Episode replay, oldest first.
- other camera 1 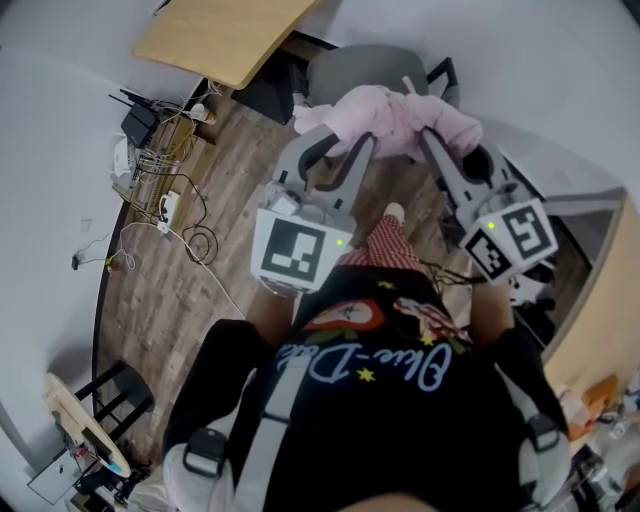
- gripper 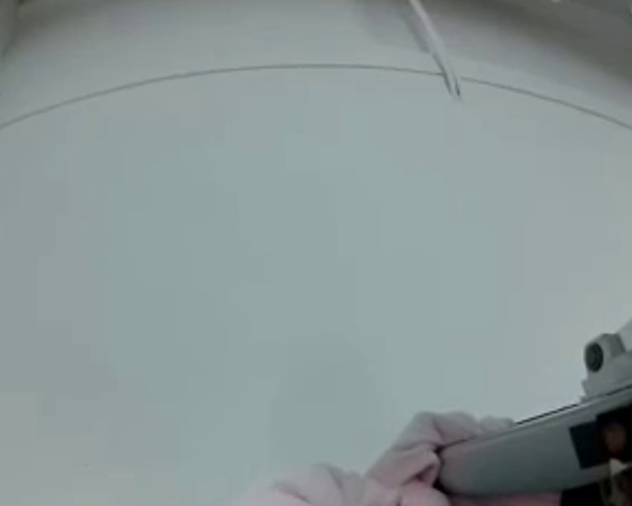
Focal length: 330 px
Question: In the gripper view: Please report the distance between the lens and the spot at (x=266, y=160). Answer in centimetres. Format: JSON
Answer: {"estimate_cm": 93.0}

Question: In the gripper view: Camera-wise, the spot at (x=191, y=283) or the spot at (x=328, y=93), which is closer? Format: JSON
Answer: {"estimate": "spot at (x=191, y=283)"}

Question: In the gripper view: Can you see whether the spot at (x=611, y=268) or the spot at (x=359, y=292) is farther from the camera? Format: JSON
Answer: {"estimate": "spot at (x=611, y=268)"}

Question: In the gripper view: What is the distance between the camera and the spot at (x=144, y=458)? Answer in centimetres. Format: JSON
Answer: {"estimate_cm": 57.3}

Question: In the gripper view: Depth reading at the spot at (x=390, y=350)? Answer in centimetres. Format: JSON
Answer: {"estimate_cm": 72.7}

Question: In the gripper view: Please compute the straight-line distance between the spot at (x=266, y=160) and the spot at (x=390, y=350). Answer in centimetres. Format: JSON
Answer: {"estimate_cm": 59.6}

